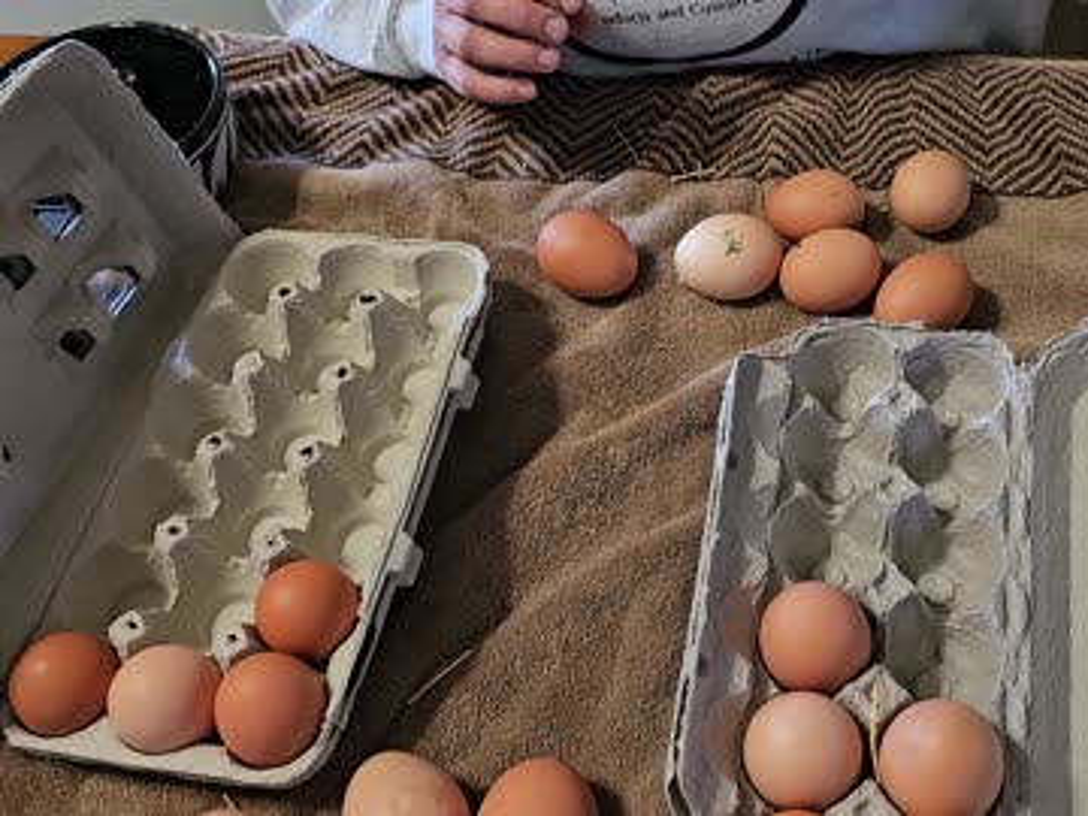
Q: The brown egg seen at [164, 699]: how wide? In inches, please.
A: approx. 1.7 inches
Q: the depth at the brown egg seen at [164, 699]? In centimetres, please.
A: approx. 92.8 centimetres
